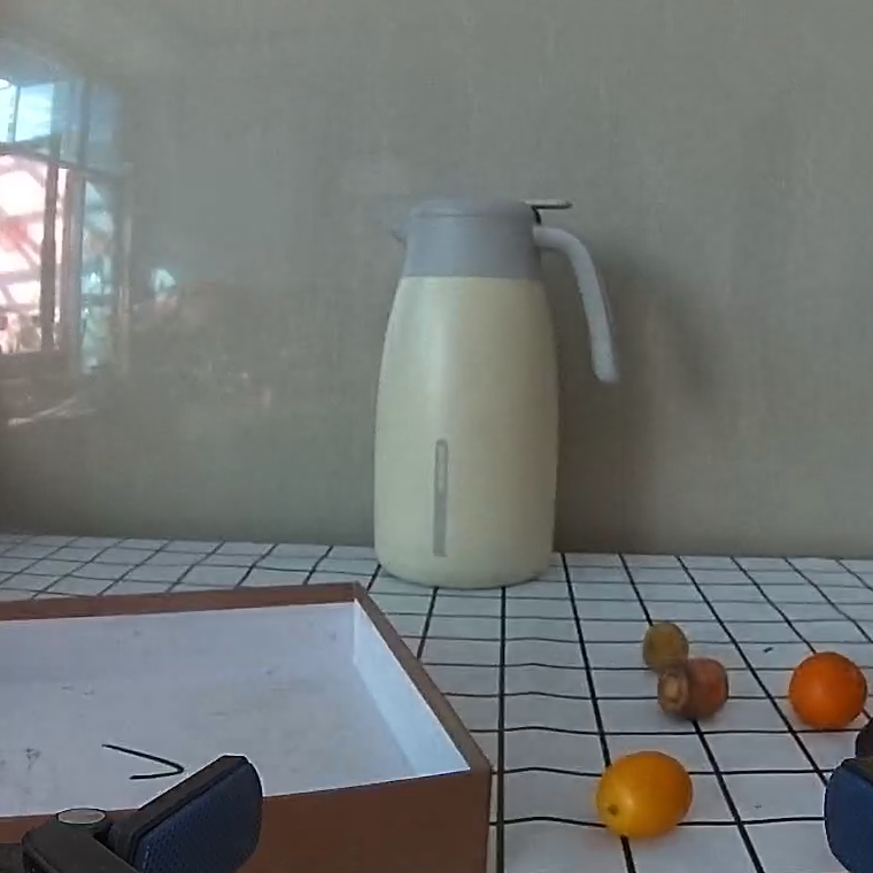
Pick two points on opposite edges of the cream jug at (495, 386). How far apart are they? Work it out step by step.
Real size ≈ 27.6 cm
Opposite edges: (485, 587), (506, 201)
Size in the image = √((506 - 485)² + (587 - 201)²) = 387 px
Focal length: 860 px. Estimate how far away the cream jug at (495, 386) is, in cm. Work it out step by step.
Distance from the camera = focal length × real size / size in the image = 860 × 27.6 / 387 = 61.3 cm
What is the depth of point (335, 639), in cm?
46.1
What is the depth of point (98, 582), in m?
0.58
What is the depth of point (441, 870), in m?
0.28
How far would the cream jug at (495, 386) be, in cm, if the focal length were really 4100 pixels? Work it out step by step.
Distance from the camera = focal length × real size / size in the image = 4100 × 27.6 / 387 = 292.4 cm
